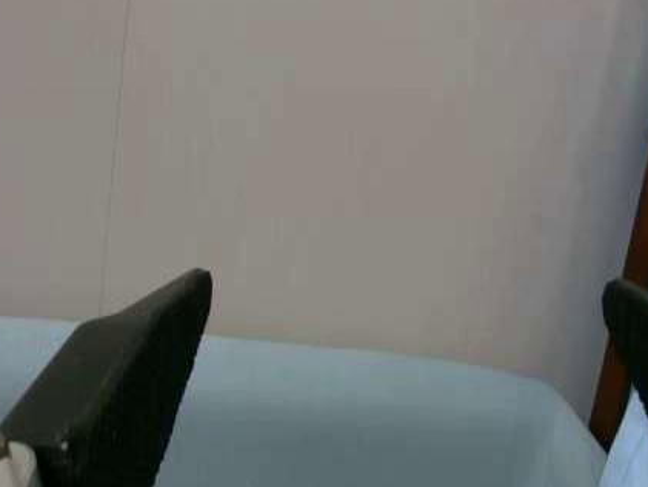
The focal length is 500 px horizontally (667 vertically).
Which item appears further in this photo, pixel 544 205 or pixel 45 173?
pixel 544 205

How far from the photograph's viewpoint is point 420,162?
27.39 inches

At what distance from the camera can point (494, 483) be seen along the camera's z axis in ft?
2.104

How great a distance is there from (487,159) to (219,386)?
45.5cm

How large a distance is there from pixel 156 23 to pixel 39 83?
0.124 metres

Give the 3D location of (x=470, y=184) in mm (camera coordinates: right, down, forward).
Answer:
(217, -65, 729)

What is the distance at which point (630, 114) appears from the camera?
83.0 centimetres

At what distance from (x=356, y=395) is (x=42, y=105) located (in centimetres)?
40.8

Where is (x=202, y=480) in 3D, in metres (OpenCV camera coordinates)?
(-0.128, 0.188, 0.527)

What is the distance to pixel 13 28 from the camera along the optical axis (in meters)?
0.520

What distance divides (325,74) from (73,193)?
0.303m

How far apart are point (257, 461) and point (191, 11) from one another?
0.378 meters

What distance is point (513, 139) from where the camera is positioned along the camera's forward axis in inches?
29.38

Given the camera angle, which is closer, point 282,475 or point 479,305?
point 282,475

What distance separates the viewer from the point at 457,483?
626 mm

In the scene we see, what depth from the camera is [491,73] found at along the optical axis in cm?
71.8

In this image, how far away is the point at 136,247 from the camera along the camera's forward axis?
587 millimetres

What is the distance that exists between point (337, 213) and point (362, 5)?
0.197 metres

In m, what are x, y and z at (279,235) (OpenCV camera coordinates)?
(-0.055, -0.007, 0.642)

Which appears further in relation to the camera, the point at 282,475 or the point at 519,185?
the point at 519,185

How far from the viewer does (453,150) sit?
0.712m
